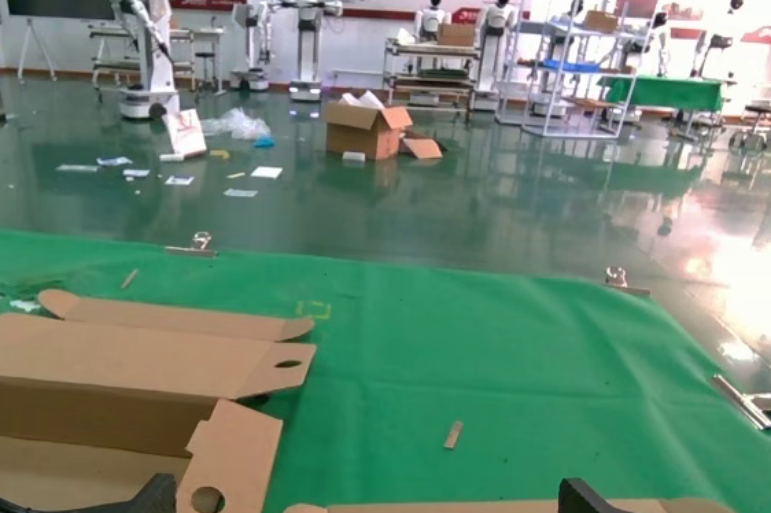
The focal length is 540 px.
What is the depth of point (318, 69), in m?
5.722
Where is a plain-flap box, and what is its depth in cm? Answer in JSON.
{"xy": [369, 132], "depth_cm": 398.4}
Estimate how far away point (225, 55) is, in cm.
574.5
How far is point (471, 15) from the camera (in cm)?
530.7
